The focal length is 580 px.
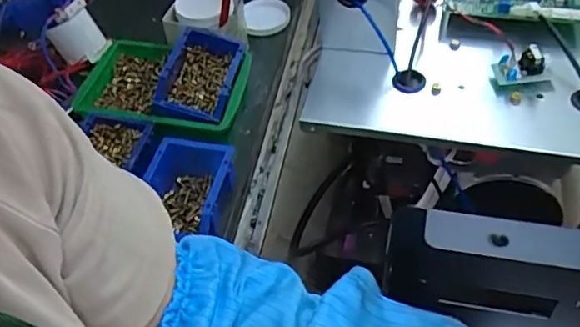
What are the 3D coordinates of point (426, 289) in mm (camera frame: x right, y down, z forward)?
(70, 65, 301)

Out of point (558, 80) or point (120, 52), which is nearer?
point (558, 80)

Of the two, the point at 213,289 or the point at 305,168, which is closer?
the point at 213,289

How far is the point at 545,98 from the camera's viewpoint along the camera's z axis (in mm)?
509

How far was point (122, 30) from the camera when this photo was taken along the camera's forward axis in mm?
1067

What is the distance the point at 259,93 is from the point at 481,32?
52.6 centimetres

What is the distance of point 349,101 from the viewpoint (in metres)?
0.587

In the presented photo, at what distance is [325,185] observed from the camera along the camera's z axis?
2.837ft

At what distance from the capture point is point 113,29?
106.9 cm

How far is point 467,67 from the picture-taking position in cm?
54.5

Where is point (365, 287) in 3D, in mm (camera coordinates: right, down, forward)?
(37, 60, 284)

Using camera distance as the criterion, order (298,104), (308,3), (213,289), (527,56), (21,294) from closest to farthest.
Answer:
(21,294) → (213,289) → (527,56) → (298,104) → (308,3)

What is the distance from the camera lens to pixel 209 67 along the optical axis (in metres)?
0.922

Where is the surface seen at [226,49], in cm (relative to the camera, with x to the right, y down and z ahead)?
(-10.0, -17.8, 91.5)

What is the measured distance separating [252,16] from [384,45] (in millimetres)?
624

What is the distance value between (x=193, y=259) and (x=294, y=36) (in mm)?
811

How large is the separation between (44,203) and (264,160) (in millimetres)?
681

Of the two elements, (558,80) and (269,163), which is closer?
(558,80)

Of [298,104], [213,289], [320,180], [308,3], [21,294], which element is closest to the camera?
[21,294]

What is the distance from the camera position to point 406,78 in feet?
1.736

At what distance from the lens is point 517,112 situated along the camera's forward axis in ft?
1.701

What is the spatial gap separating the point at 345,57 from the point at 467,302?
320 mm

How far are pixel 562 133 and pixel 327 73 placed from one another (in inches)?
8.76
